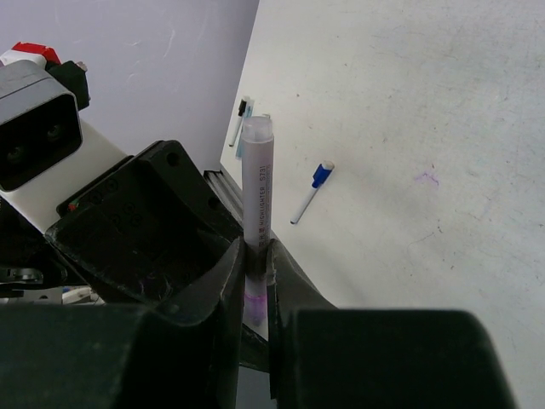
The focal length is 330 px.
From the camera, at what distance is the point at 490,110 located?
25.7 cm

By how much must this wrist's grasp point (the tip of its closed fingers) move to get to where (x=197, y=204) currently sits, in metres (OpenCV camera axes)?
(-0.034, -0.019, 0.029)

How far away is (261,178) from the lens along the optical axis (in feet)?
0.41

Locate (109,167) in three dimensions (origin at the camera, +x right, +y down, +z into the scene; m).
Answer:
(-0.086, -0.022, 0.175)

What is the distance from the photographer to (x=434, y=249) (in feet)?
0.95

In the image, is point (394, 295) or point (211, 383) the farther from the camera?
point (394, 295)

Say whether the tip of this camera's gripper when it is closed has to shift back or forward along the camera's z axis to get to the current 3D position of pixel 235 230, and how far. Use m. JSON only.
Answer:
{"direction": "forward", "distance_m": 0.034}

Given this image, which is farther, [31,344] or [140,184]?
[140,184]

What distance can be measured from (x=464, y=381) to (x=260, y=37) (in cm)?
69.9

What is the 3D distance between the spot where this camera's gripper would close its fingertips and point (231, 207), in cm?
56.7

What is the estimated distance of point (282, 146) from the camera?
53.6 centimetres

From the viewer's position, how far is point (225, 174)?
775mm

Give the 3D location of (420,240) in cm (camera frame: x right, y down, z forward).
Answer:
(13.5, 2.9, 30.4)

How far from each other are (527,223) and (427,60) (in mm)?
174

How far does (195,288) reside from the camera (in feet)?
0.30

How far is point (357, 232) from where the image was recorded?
37.6 cm

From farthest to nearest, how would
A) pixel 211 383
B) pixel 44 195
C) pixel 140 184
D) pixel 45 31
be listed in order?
pixel 45 31 > pixel 140 184 > pixel 44 195 > pixel 211 383

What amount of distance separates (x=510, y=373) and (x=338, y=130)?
0.41 meters

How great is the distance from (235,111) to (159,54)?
189 millimetres

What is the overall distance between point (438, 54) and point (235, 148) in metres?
0.46

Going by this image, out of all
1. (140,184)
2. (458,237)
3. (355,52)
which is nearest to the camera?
(140,184)

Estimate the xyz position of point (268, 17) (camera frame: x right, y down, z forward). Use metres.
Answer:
(-0.008, -0.356, 0.614)

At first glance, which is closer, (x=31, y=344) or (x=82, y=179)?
(x=31, y=344)

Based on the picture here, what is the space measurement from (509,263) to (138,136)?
71.5 cm

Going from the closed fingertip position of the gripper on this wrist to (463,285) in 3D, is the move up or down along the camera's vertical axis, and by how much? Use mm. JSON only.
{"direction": "down", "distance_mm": 44}

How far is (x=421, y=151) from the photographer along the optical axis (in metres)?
0.31

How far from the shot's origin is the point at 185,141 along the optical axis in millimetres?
787
